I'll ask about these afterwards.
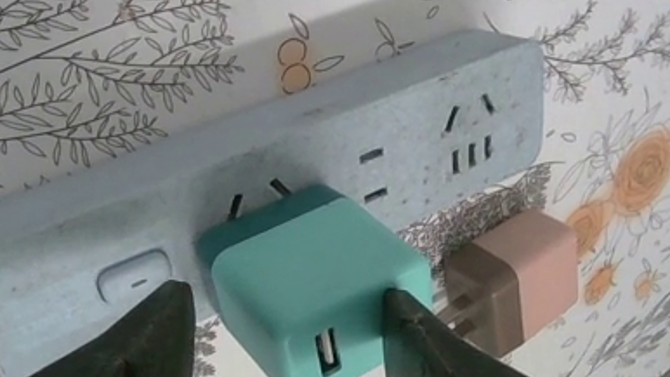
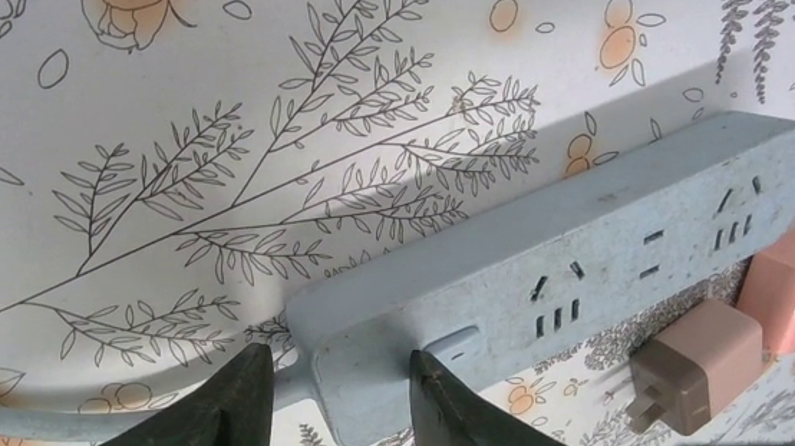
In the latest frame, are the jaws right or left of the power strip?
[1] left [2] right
1
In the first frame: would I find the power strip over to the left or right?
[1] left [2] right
1
